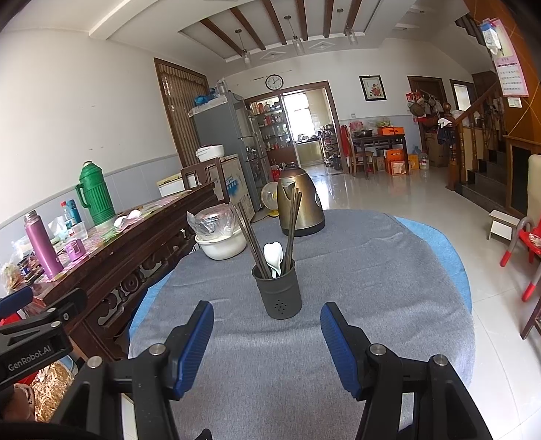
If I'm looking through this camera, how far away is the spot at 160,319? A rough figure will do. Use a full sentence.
Seen from the camera, the spot at 160,319 lies at a depth of 0.5 m.
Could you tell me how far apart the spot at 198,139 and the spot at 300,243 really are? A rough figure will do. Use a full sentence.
The vector from the spot at 198,139 to the spot at 300,243 has a length of 2.9 m.
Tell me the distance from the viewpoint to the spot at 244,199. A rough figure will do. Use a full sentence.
By my estimate, the spot at 244,199 is 2.8 m from the camera.
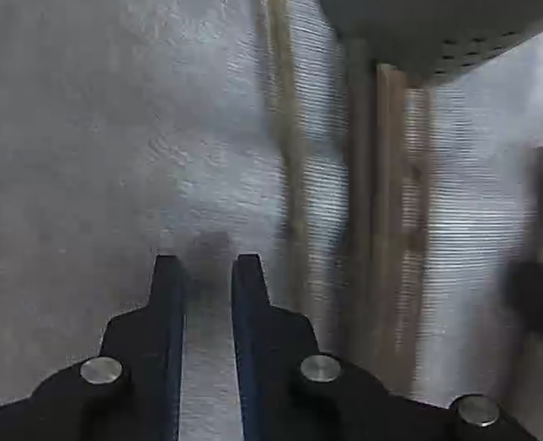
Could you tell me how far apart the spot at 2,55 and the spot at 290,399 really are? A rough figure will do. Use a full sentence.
The vector from the spot at 2,55 to the spot at 290,399 has a length of 0.1 m.
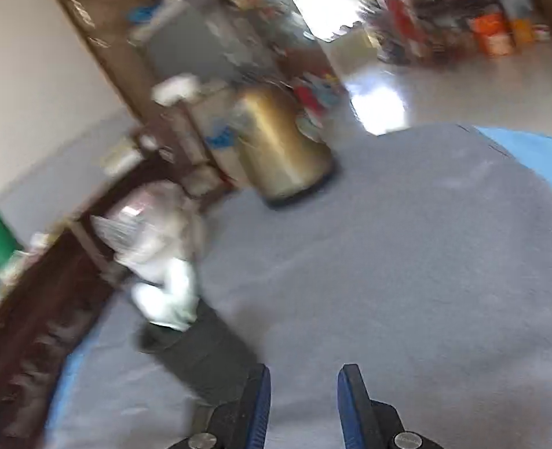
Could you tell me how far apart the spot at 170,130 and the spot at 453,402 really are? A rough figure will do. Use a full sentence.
The vector from the spot at 170,130 to the spot at 453,402 has a length of 1.7 m.
